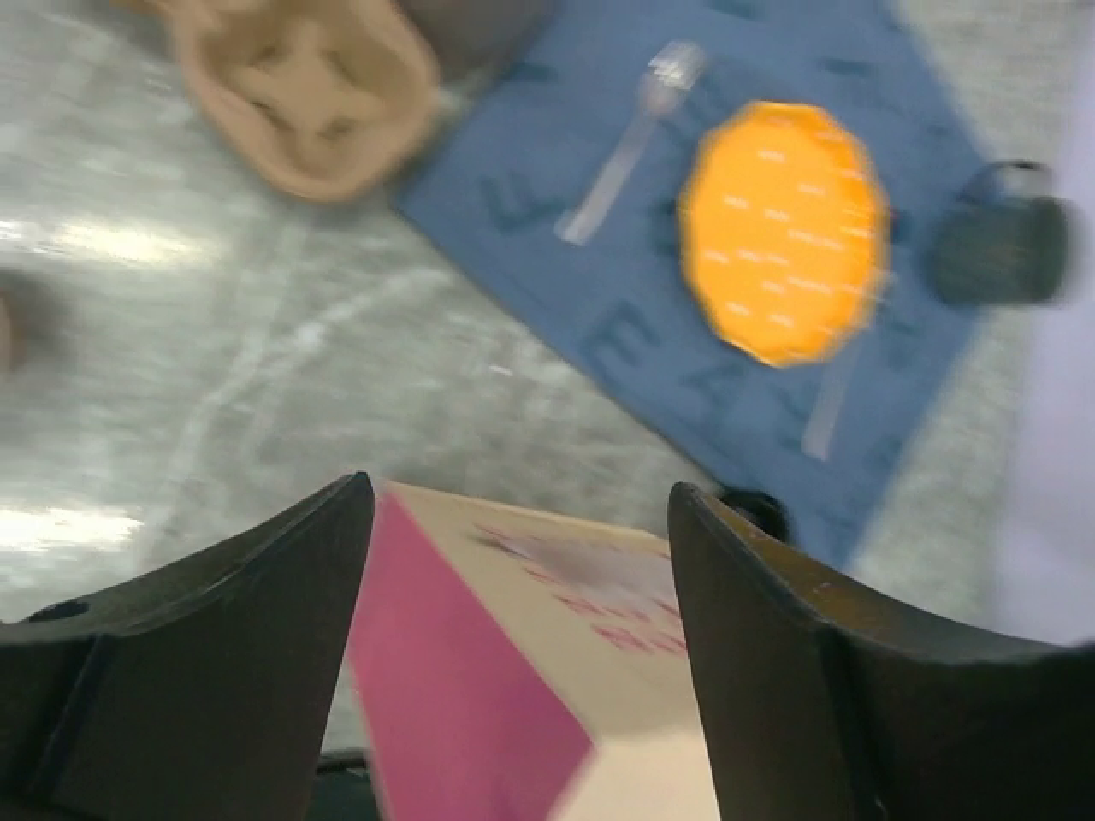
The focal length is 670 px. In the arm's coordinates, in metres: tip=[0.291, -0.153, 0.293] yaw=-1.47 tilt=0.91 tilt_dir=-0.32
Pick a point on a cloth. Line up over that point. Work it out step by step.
Cloth: pixel (609, 303)
Going straight down, the gripper lands at: (315, 408)
Error right in the picture ≈ 0.198 m
Error up in the picture ≈ 0.071 m
Picture right, in the arm's axes = (cos(yaw), sin(yaw)) = (cos(-1.47), sin(-1.47)) = (0.101, -0.995)
Picture up, in the arm's axes = (-sin(yaw), cos(yaw)) = (0.995, 0.101)
Move = error right × picture right + error up × picture up = 0.198 × (0.101, -0.995) + 0.071 × (0.995, 0.101) = (0.091, -0.190) m
Goal = tip + move = (0.291, -0.153) + (0.091, -0.190) = (0.382, -0.343) m
Distance to move = √(0.091² + (-0.190)²) = 0.211 m
Already lined up (within 0.02 m)? 0.211 ≥ 0.02, so no
